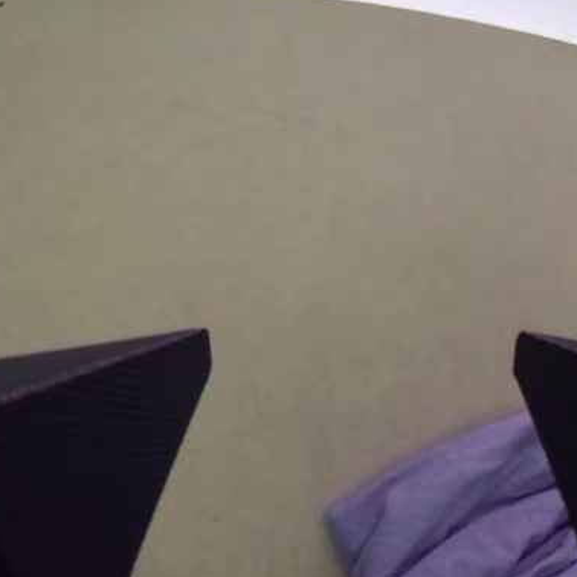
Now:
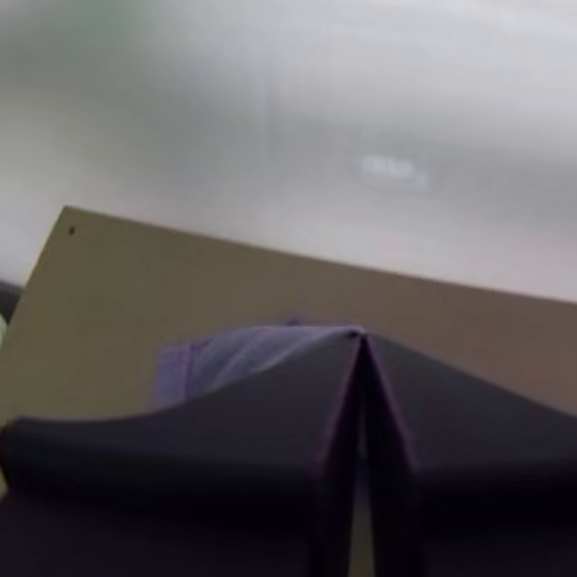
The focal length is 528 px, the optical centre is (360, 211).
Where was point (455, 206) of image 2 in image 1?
out of view
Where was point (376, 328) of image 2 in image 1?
[314, 45]
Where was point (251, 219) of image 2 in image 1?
out of view
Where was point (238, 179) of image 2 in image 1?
out of view
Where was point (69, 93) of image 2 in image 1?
out of view
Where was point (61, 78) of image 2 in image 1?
out of view
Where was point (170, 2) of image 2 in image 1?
out of view
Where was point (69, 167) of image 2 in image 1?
out of view
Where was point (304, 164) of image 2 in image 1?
out of view
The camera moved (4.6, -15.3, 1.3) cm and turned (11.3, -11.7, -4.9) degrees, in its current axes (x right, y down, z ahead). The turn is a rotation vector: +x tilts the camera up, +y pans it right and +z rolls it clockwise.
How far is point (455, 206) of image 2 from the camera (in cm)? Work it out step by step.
Match in image 1: out of view, so can't triangulate
Depth ≈ 46.5 cm
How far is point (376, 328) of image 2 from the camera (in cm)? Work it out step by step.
Match in image 1: (314, 45)
Lens distortion: too large to triangulate
Depth ≈ 44.0 cm
